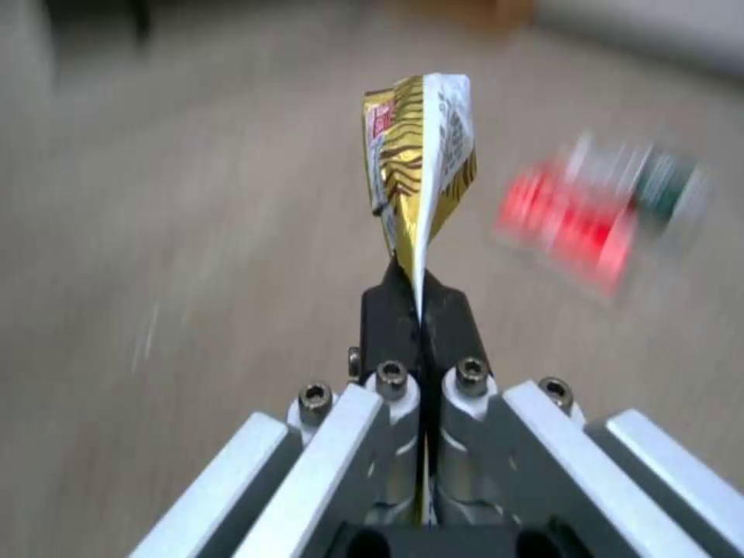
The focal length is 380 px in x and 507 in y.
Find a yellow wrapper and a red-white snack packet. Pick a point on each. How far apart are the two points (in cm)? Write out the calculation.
Yellow wrapper: pixel (419, 144), depth: about 13.1 cm
Red-white snack packet: pixel (582, 229), depth: about 48.6 cm
Difference in the image plane: about 25.5 cm
Depth difference = 48.6 - 13.1 = 35.5 cm
Total distance = sqrt(difference in the image plane^2 + depth difference^2) = sqrt(25.5^2 + 35.5^2) = 43.7 cm
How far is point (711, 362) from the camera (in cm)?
40.5
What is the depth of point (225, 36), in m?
0.858
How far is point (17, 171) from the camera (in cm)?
48.0
